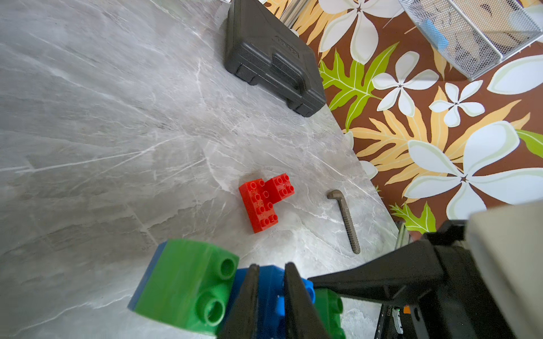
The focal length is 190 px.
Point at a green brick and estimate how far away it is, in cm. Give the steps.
Position in the image: (185, 294)
Endpoints: (152, 272), (229, 296)
Apparent size = sqrt((229 - 152)^2 + (296 - 272)^2) = 81 px
Real size ≈ 3.9 cm
Depth = focal length * real size / apparent size = 190 * 3.9 / 81 = 9.1 cm
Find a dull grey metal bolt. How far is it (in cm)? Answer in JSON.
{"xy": [334, 194], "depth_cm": 40.1}
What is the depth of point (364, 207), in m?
0.484
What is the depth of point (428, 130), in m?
0.503
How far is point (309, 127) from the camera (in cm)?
47.0
